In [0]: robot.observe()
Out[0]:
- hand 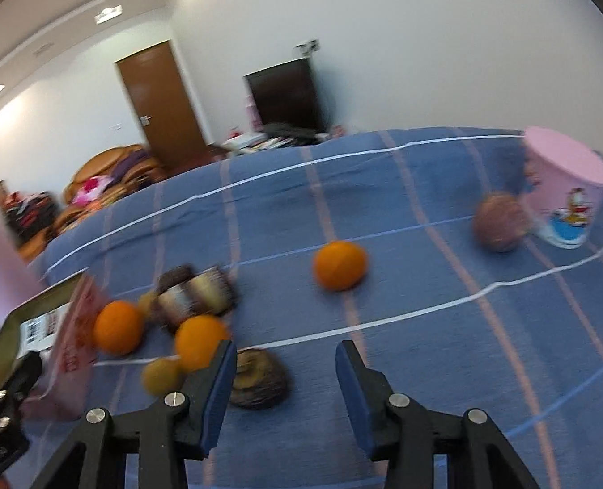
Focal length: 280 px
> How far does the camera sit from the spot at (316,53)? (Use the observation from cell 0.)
~128.3 centimeters.
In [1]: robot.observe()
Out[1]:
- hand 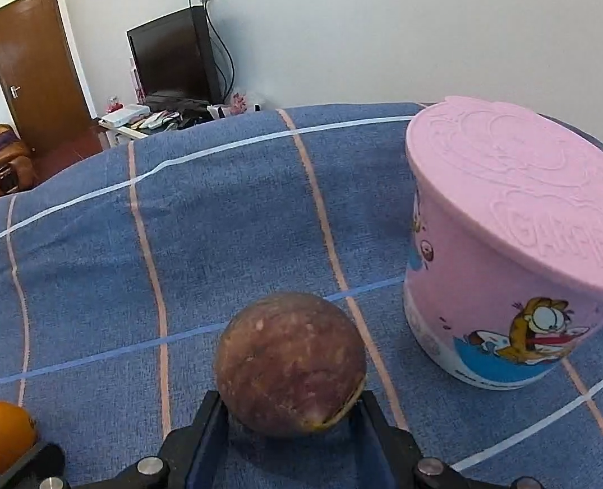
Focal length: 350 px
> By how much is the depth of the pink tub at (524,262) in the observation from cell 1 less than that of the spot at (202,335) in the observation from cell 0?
8.1 centimeters.
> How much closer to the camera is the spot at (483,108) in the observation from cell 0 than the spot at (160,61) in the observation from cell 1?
66.5 centimeters.
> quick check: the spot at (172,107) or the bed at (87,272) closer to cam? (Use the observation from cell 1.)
The bed at (87,272).
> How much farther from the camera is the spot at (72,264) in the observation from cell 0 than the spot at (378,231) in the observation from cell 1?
12.5 centimeters.
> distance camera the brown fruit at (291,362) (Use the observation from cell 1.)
~8.9 centimeters.
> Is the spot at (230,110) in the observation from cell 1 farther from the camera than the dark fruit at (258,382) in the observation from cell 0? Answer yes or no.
Yes.
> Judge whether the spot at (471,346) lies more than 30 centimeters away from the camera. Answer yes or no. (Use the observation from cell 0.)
No.
